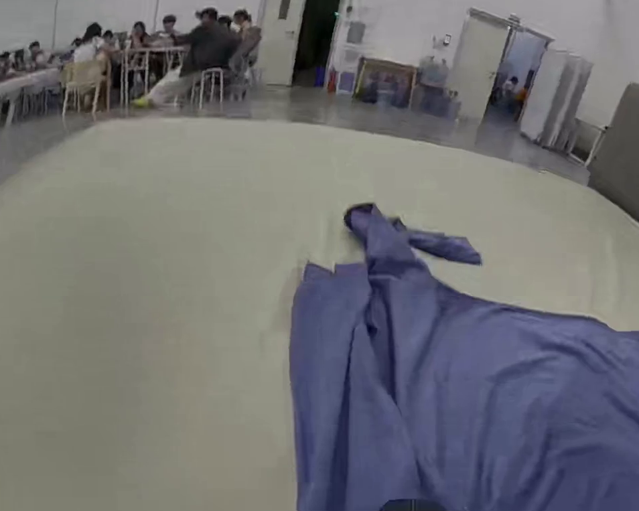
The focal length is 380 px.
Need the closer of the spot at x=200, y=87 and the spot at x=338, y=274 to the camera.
the spot at x=338, y=274
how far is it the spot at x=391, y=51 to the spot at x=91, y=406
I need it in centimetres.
around 726 cm
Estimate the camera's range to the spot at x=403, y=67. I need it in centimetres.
around 603 cm
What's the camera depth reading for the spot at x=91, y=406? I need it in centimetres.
around 29 cm
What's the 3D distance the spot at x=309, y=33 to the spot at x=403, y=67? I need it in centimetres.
around 191 cm
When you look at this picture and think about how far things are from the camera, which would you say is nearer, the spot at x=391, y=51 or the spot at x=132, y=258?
the spot at x=132, y=258
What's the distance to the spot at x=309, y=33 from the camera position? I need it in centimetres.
around 651 cm
